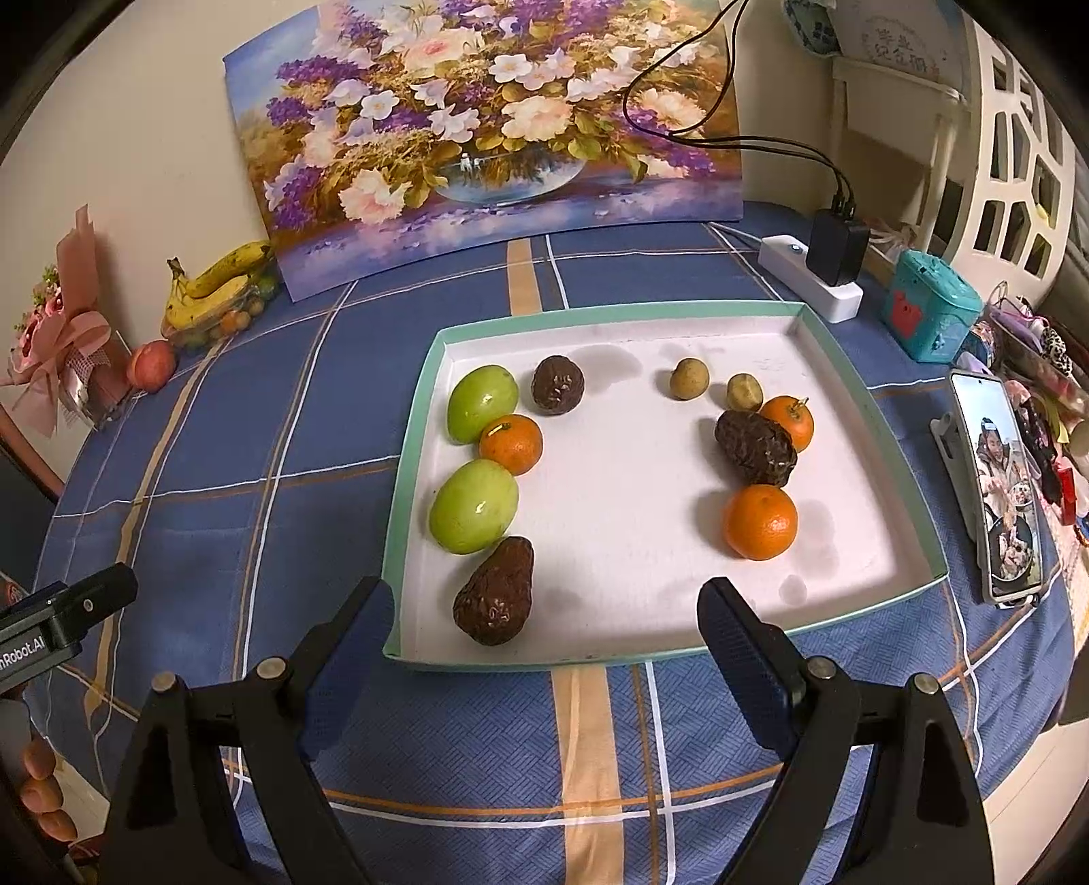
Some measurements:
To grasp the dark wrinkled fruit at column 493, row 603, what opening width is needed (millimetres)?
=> About 31 millimetres.
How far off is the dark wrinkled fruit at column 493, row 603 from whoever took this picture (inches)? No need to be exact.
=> About 7 inches.
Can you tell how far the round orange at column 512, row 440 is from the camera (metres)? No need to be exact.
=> About 0.23 metres.
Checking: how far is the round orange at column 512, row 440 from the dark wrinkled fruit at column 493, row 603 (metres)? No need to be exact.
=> About 0.09 metres.
